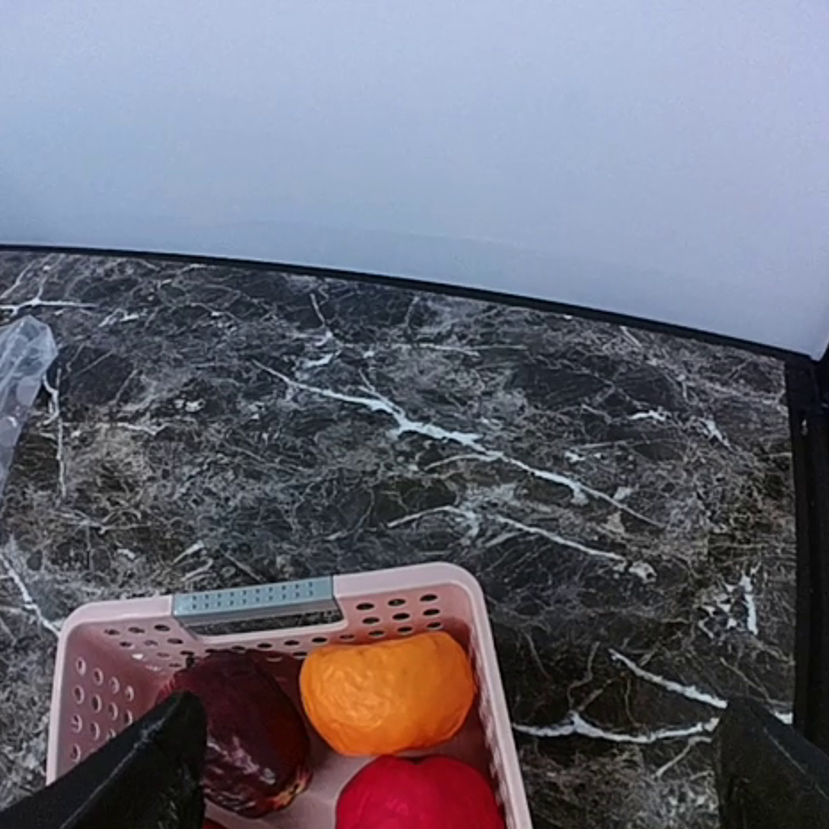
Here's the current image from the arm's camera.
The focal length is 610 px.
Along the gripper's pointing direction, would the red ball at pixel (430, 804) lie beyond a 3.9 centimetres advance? Yes.
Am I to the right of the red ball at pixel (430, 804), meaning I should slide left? Yes.
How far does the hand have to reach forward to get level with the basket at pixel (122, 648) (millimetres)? The basket at pixel (122, 648) is 132 millimetres ahead.
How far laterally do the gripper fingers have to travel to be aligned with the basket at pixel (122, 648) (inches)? 7.0 inches left, roughly.
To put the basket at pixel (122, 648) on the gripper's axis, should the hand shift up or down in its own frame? It's down in the gripper's frame.
